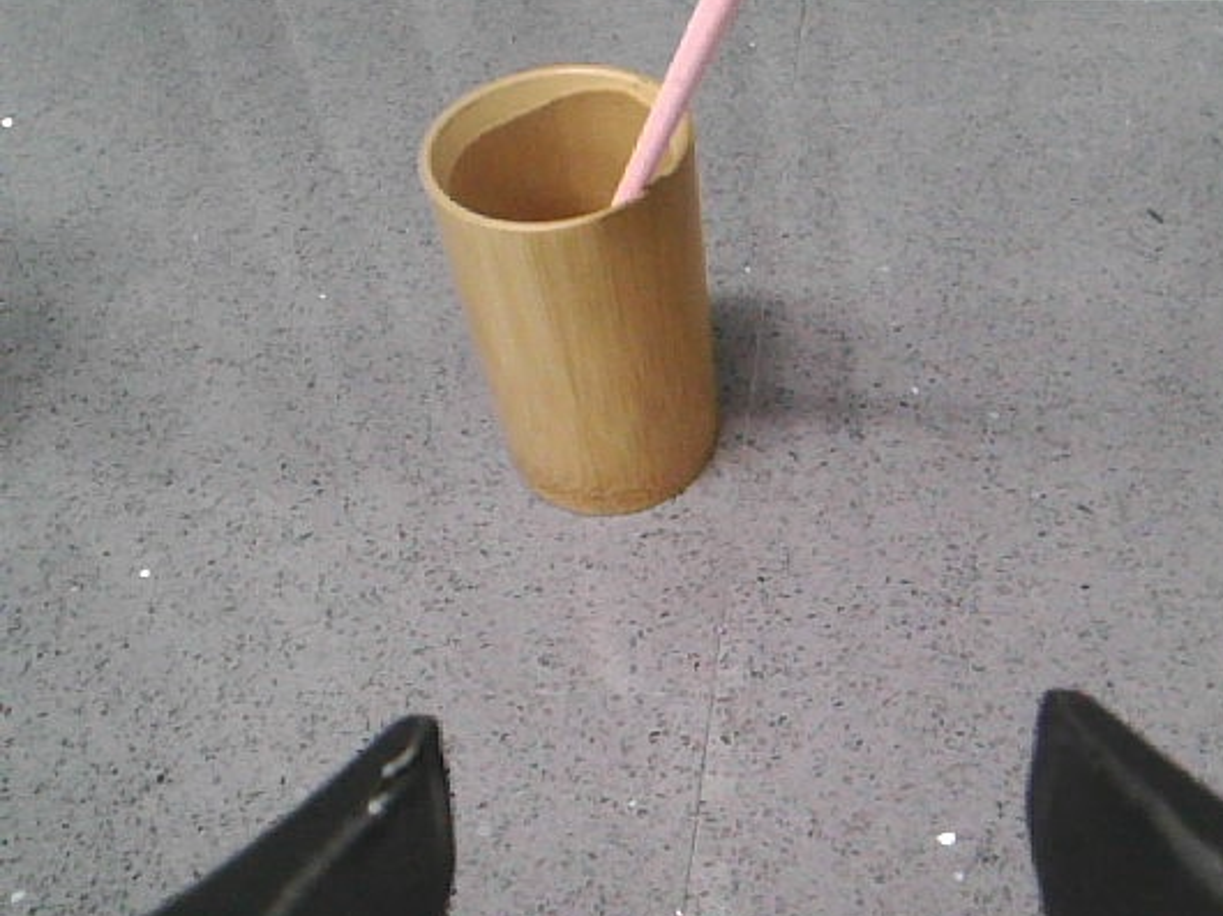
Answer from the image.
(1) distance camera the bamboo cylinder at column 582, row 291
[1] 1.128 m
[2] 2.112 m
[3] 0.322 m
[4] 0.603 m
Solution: 3
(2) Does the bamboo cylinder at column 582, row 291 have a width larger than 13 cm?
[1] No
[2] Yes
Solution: 1
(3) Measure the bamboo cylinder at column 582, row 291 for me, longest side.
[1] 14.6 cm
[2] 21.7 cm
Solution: 1
